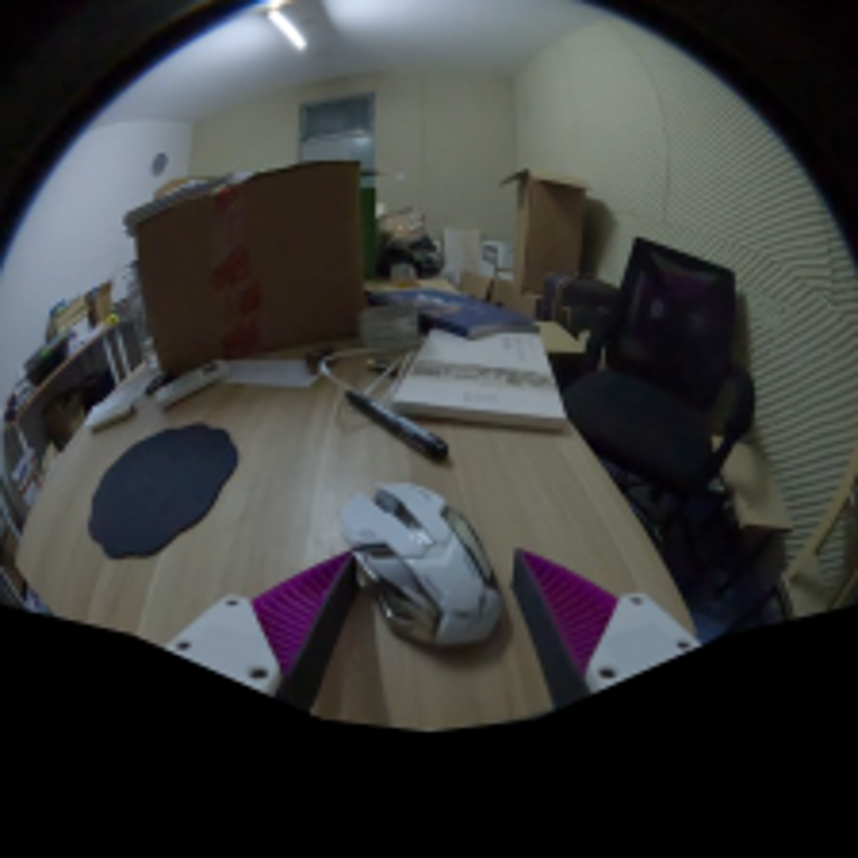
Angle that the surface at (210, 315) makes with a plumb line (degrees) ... 1
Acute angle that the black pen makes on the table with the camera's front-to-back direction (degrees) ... 44
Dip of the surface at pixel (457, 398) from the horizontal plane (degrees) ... 3
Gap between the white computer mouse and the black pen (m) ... 0.094
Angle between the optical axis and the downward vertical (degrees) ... 54
